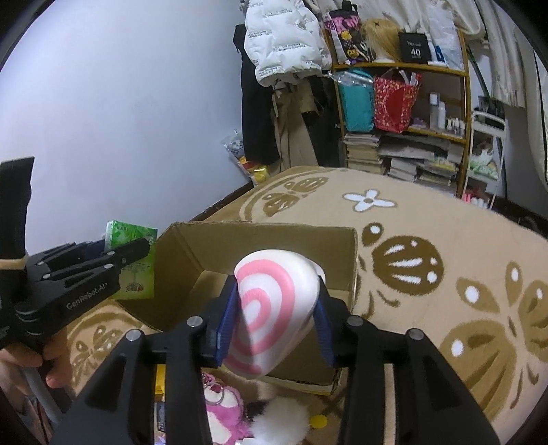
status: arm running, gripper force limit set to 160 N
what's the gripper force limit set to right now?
it's set to 160 N.

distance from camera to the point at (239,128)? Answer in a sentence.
The camera is separated from the point at (239,128) by 122.0 centimeters.

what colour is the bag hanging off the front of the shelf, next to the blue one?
it's red with a pale pattern.

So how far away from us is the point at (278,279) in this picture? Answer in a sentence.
The range from the camera to the point at (278,279) is 10.4 centimeters.

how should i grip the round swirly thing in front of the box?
gently, with a wide grip around its sides

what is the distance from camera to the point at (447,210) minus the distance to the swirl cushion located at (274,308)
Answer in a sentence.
The offset in depth of the point at (447,210) relative to the swirl cushion located at (274,308) is 22.6 centimeters.

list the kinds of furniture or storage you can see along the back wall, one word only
shelves

